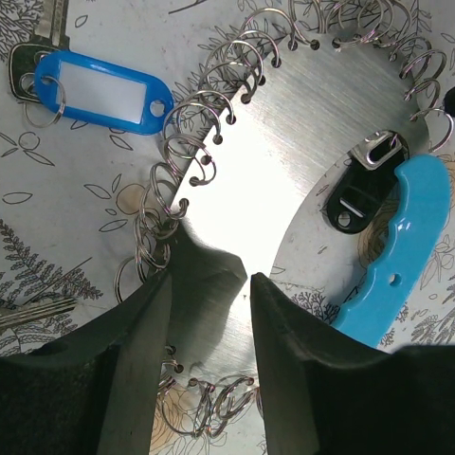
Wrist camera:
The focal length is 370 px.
Input: Which direction, right or left, would a robot push the glossy blue plastic tag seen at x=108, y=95 to get it to the blue handle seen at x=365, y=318?
A. left B. right
Output: B.
Input: Considering the gripper fingers open to 0.009m, is the glossy blue plastic tag too wide to fit between them?
A. Yes B. No
Output: A.
Input: Toward which side of the image, left or right, must the metal key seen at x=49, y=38 move to be horizontally centred?
A. right B. left
Output: A.
Input: To place the glossy blue plastic tag at the blue handle, would a person move it down or up in the picture?
A. down B. up
Output: A.
Input: With the blue handle as the fixed target, is the metal key moved down or up in the image?
A. down B. up
Output: A.
